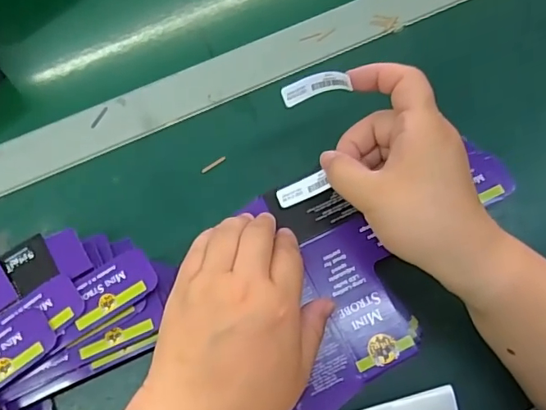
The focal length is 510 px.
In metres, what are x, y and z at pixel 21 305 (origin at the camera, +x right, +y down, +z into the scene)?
(-0.155, 0.062, 0.314)

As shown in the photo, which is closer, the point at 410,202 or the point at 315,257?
the point at 410,202

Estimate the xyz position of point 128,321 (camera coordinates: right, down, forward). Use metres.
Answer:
(-0.091, 0.073, 0.320)

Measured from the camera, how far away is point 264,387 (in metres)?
0.26

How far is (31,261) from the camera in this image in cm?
32.8

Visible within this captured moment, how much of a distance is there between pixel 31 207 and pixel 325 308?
23.0 centimetres

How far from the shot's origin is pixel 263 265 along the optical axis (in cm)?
28.9

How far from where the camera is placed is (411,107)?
292mm

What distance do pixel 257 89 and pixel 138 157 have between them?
0.11 metres

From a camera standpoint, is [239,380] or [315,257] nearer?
[239,380]

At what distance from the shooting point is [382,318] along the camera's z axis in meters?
0.32

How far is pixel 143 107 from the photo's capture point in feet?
1.32

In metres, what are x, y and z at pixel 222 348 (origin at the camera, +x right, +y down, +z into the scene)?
(-0.026, 0.073, 0.258)

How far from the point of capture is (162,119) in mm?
402

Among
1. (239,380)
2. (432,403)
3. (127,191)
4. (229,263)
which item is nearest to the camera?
(239,380)

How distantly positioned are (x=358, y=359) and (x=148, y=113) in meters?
0.24

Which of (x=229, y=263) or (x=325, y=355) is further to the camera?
(x=325, y=355)

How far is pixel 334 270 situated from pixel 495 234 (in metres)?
0.10

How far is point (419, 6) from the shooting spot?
433 mm

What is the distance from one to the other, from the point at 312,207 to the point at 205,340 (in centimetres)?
12.7

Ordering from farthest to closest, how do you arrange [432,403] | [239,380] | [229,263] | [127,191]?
1. [127,191]
2. [432,403]
3. [229,263]
4. [239,380]

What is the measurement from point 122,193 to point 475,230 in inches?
9.73

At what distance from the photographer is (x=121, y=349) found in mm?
325
